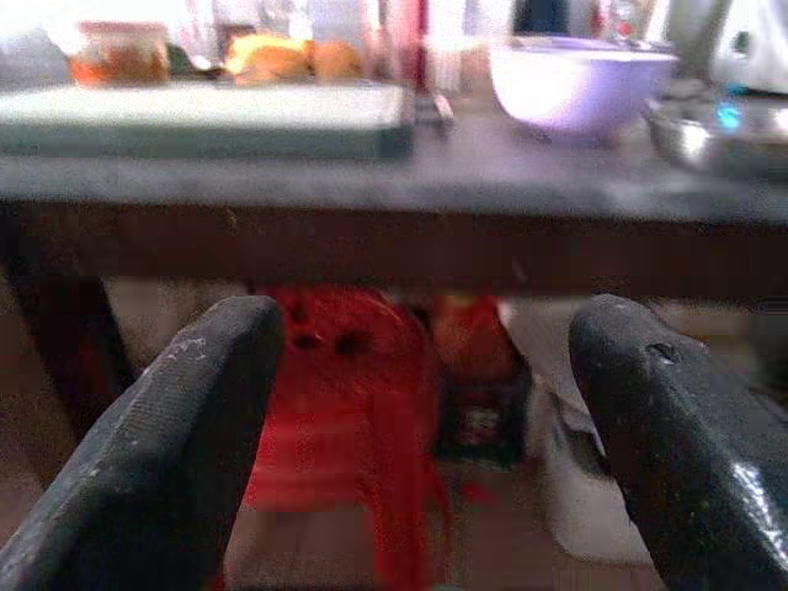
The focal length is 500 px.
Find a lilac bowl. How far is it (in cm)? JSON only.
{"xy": [570, 86], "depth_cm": 35.3}
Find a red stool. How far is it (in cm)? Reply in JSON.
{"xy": [349, 430], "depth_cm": 50.5}
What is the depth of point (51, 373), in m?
0.43
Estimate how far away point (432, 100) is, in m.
0.55
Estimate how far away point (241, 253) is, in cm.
32.5
